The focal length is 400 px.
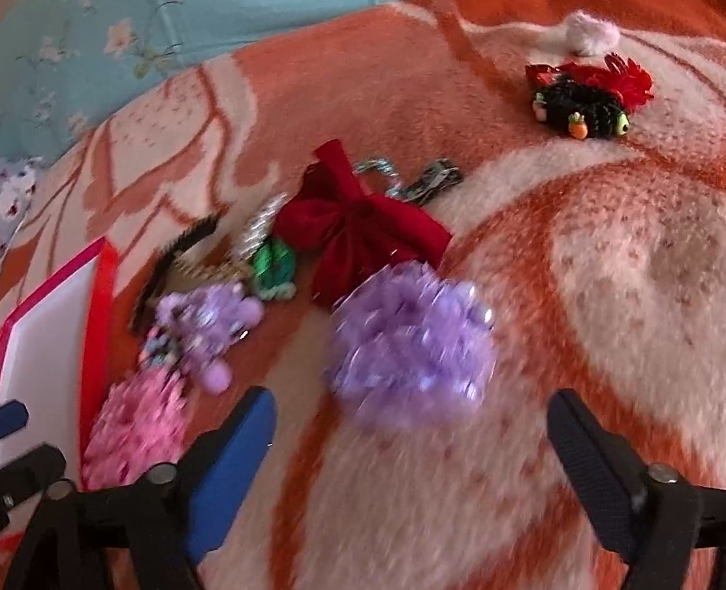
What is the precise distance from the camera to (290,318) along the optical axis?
0.237 metres

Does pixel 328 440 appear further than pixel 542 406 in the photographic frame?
Yes

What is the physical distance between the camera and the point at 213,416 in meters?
0.213

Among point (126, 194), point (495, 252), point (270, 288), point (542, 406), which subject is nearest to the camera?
point (542, 406)

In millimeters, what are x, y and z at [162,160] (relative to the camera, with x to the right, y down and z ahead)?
(-260, -168, 450)

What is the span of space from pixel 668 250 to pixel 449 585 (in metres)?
0.188

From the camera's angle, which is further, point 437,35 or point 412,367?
point 437,35

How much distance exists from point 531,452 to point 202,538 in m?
0.113

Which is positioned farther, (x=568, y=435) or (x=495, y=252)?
(x=495, y=252)

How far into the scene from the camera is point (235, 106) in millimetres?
444

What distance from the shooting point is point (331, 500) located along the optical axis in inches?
5.90

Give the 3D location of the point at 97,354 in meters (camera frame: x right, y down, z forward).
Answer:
(-0.218, 0.049, 0.276)

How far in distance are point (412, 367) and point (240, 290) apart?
0.452 ft

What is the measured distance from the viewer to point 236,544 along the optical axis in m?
0.150

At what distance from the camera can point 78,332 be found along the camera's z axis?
32.4 centimetres

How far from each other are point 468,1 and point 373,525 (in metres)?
0.514

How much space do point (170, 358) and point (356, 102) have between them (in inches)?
11.02

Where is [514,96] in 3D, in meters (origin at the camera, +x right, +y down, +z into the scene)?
(0.117, -0.158, 0.275)

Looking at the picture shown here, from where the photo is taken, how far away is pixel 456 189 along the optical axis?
0.245 meters

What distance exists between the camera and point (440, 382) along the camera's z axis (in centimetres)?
14.2

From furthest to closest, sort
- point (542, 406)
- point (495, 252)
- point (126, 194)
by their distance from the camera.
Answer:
1. point (126, 194)
2. point (495, 252)
3. point (542, 406)

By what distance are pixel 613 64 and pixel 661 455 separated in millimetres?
275

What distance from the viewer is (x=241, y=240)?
28.6 cm
